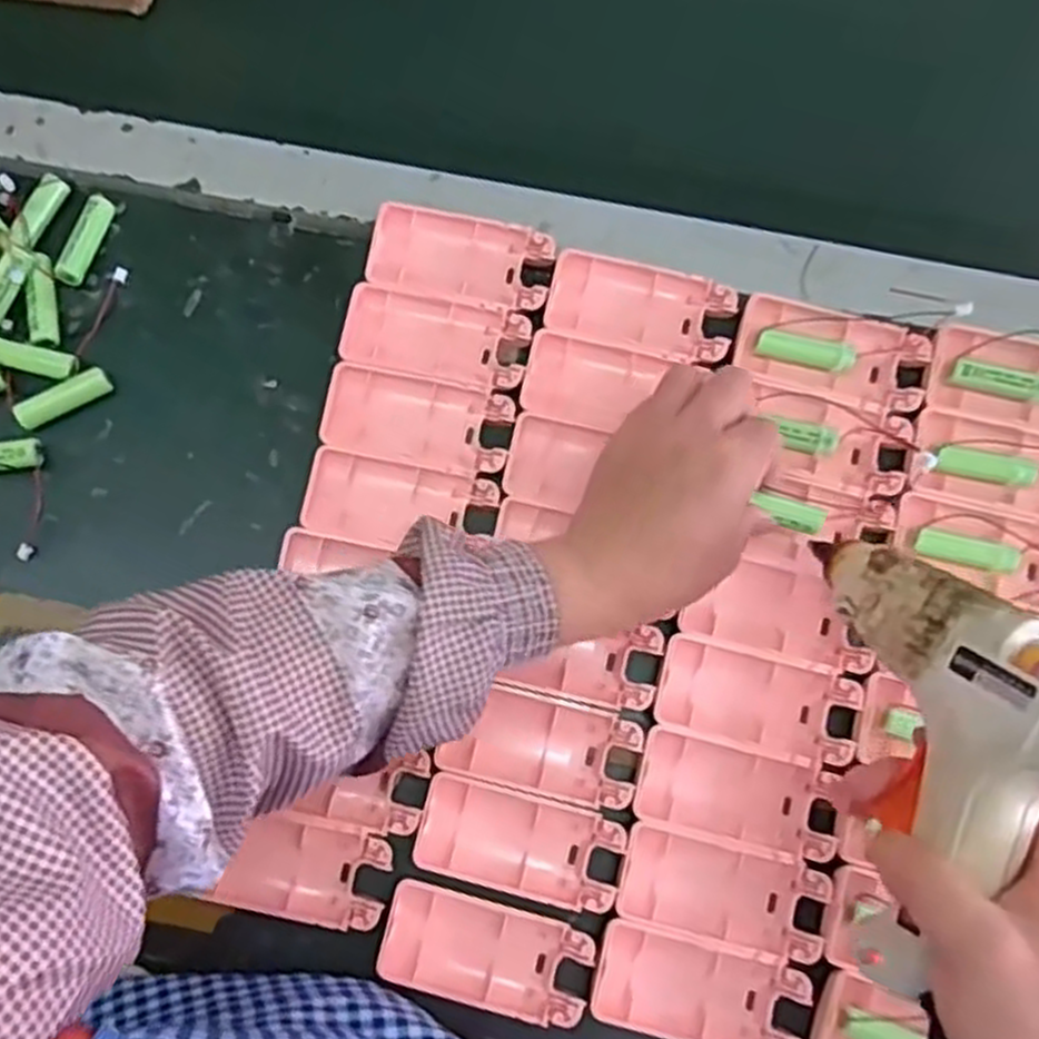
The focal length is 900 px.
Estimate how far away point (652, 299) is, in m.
0.46
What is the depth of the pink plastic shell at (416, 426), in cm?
45.2
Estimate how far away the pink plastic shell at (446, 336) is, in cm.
46.2
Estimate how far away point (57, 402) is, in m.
0.45
